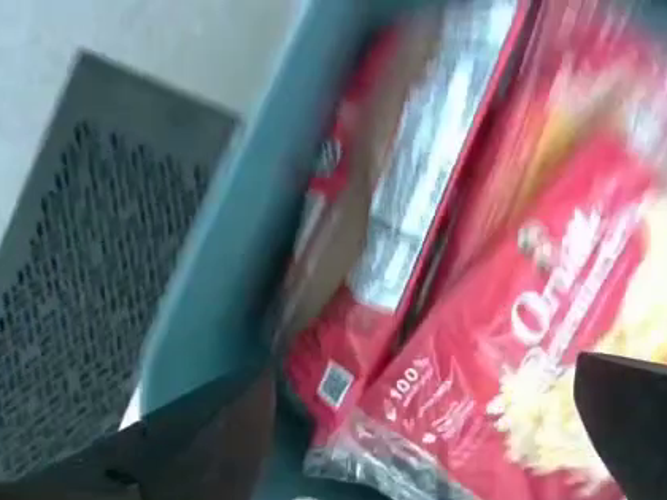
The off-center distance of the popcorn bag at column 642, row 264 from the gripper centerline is 8.0 centimeters right.
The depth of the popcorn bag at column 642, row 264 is 17.3 centimeters.
